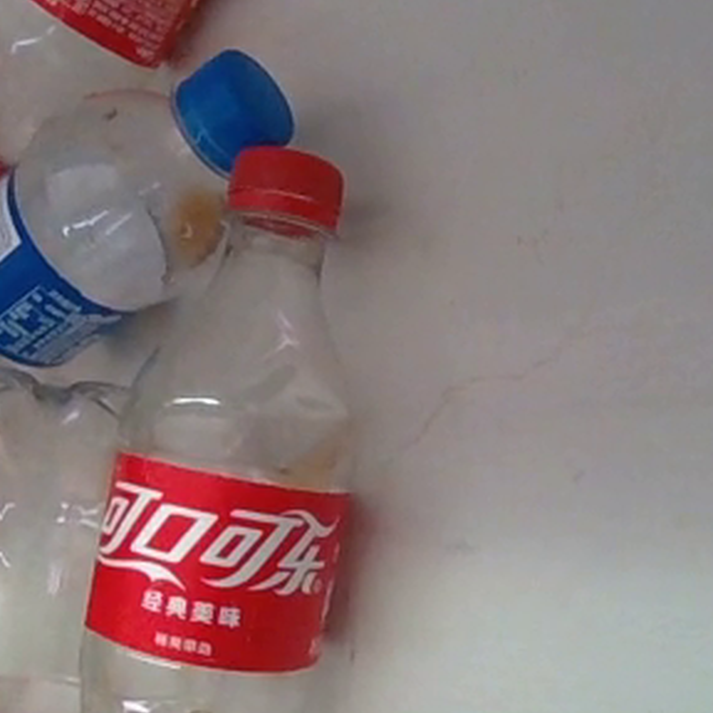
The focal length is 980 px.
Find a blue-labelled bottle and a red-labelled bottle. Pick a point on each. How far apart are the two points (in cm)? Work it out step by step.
Blue-labelled bottle: pixel (73, 231), depth ≈ 27.5 cm
Red-labelled bottle: pixel (216, 602), depth ≈ 22.8 cm
Difference in the image plane ≈ 10.9 cm
Depth difference = 27.5 − 22.8 = 4.7 cm
Total distance = √(difference in the image plane² + depth difference²) = √(10.9² + 4.7²) = 11.9 cm
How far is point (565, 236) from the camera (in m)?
0.240
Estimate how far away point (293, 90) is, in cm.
29.8
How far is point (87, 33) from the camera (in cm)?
29.4
